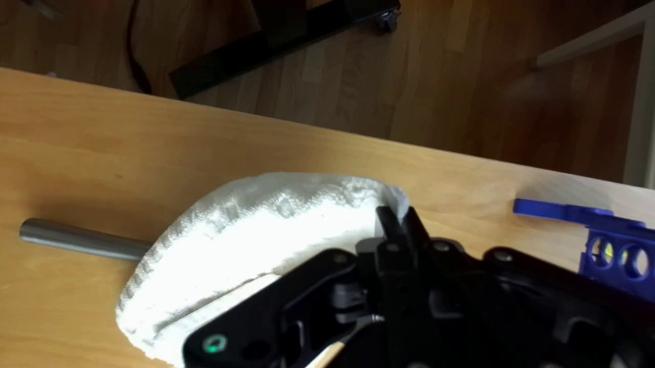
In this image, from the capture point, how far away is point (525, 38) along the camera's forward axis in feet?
3.881

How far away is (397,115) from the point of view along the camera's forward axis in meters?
1.179

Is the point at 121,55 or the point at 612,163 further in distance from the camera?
the point at 612,163

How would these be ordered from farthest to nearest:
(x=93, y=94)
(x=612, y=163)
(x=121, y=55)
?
1. (x=612, y=163)
2. (x=121, y=55)
3. (x=93, y=94)

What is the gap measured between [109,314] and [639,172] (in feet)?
3.103

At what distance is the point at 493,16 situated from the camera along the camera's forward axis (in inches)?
46.29

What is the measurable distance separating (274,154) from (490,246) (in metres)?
0.230

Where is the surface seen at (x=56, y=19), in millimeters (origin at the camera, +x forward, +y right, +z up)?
(1096, -799, 488)

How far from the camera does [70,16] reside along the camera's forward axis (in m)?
1.097

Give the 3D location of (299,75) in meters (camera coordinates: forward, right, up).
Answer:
(1.158, -0.096, 0.344)

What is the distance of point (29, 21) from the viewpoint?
43.06 inches

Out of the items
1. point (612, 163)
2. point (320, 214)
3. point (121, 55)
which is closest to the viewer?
point (320, 214)

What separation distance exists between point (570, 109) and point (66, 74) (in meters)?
1.547

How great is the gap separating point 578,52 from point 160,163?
1053 mm

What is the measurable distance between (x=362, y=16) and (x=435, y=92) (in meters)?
0.329

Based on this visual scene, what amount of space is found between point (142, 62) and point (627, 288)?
4.002 feet

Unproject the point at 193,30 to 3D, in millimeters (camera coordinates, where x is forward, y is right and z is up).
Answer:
(1111, -407, 462)

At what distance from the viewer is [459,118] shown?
3.891 feet

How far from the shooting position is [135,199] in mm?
358

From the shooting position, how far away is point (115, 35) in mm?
1104

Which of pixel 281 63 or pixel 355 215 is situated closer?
pixel 355 215

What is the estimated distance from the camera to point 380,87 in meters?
1.172

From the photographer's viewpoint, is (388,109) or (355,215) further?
(388,109)
